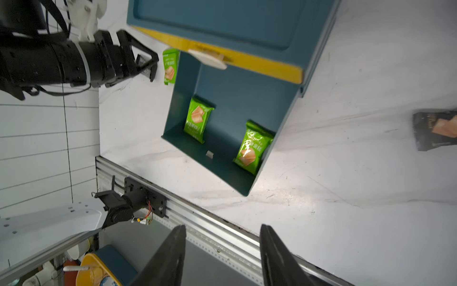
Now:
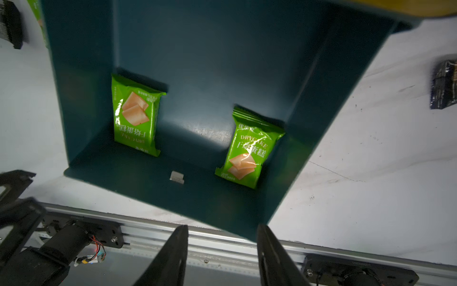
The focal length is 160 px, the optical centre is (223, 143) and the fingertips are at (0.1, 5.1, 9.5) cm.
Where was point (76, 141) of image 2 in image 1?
[168, 124]
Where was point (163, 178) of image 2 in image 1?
[203, 154]
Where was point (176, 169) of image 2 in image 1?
[210, 150]
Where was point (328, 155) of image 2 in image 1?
[327, 175]
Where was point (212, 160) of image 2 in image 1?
[232, 152]
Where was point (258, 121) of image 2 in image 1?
[260, 129]
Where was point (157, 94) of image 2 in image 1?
[209, 108]
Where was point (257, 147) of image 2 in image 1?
[257, 144]
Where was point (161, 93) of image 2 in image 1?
[212, 108]
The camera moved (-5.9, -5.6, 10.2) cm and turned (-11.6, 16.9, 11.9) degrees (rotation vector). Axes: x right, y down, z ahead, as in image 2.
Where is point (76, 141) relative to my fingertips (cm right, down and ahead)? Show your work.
In image 1: (168, 124)
Lens distortion: small, but non-square pixels can throw off triangulation
Depth ≈ 16.4 cm
Right of the camera = (x − centre x) × depth / focal length = (76 − 223) × 16.4 / 160 = -15.1 cm
Down from the camera = (y − centre y) × depth / focal length = (141 − 143) × 16.4 / 160 = -0.2 cm
Offset = (right, down, depth) − fingertips = (-15.1, -0.2, 16.4) − (0.1, 5.1, 9.5) = (-15.2, -5.3, 6.9) cm
If I closed now, would that point be between the fingertips? no
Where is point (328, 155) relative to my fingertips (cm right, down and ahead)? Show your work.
In image 1: (327, 175)
Lens distortion: small
Corrected for the turn = (327, 175) rotated by (11.6, -16.9, -11.9) degrees = (269, 126)
Parallax in x = 269 − 328 = -59 px
Pixels from centre = 269 − 223 = 46 px
Depth = (focal length × move right − pixels from centre × move ahead) / parallax = (160 × (-5.9) − 46 × 10.2) / (-59) = (-944 − 469.2) / (-59) = -1413.2 / (-59) = 24.0 cm
Right of the camera = (x − centre x) × depth / focal length = (328 − 223) × 24.0 / 160 = 15.8 cm
Down from the camera = (y − centre y) × depth / focal length = (155 − 143) × 24.0 / 160 = 1.8 cm
Offset = (right, down, depth) − fingertips = (15.8, 1.8, 24.0) − (0.1, 5.1, 9.5) = (15.7, -3.3, 14.5) cm
If I closed now, would that point be between the fingertips? no
